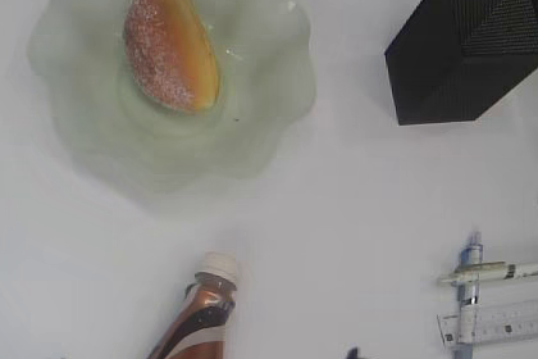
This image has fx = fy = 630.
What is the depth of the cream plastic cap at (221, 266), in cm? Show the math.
Physical size ≈ 2.7 cm
Opposite edges: (204, 259), (238, 273)
Size in the image = sqrt((238 - 204)^2 + (273 - 259)^2) = 37 px
Distance from the camera = focal length * physical size / size in the image = 630 * 2.7 / 37 = 46.0 cm
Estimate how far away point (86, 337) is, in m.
0.470
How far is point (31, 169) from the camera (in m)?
0.500
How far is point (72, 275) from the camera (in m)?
0.481
